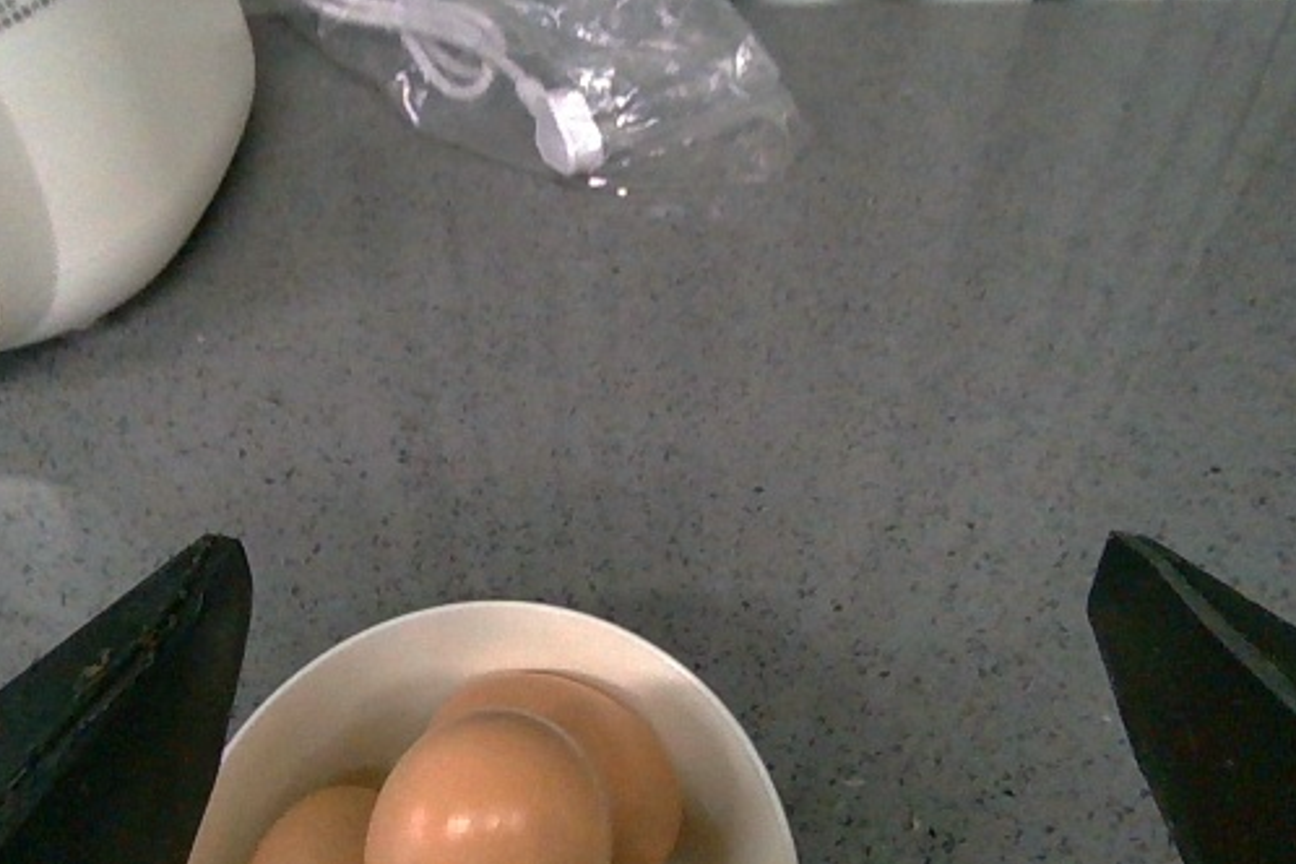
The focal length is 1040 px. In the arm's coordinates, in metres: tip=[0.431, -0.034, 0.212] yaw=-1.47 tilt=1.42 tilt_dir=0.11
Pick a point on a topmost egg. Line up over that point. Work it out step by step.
Topmost egg: at (493, 841)
Going straight down, the gripper lands: below the picture
Offset right in the picture ≈ -0.025 m
Offset up in the picture ≈ 0.013 m
Picture right, in the arm's axes = (cos(yaw), sin(yaw)) = (cos(-1.47), sin(-1.47)) = (0.101, -0.995)
Picture up, in the arm's axes = (-sin(yaw), cos(yaw)) = (0.995, 0.101)
Move = offset right · picture right + offset up · picture up = -0.025 · (0.101, -0.995) + 0.013 · (0.995, 0.101) = (0.010, 0.026) m
Goal = tip + move = (0.431, -0.034) + (0.010, 0.026) = (0.441, -0.008) m
Distance to move = √(0.010² + 0.026²) = 0.028 m
Lined up to begin with (within 0.02 m)? 0.028 ≥ 0.02, so no
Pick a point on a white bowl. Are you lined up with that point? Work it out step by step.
White bowl: at (711, 792)
Going straight down, the gripper lands: below the picture
Offset right in the picture ≈ 0.014 m
Offset up in the picture ≈ 0.041 m
Picture right, in the arm's axes = (cos(yaw), sin(yaw)) = (cos(-1.47), sin(-1.47)) = (0.101, -0.995)
Picture up, in the arm's axes = (-sin(yaw), cos(yaw)) = (0.995, 0.101)
Move = offset right · picture right + offset up · picture up = 0.014 · (0.101, -0.995) + 0.041 · (0.995, 0.101) = (0.042, -0.010) m
Goal = tip + move = (0.431, -0.034) + (0.042, -0.010) = (0.473, -0.044) m
Distance to move = √(0.042² + (-0.010)²) = 0.043 m
Lined up (within 0.02 m)? 0.043 ≥ 0.02, so no
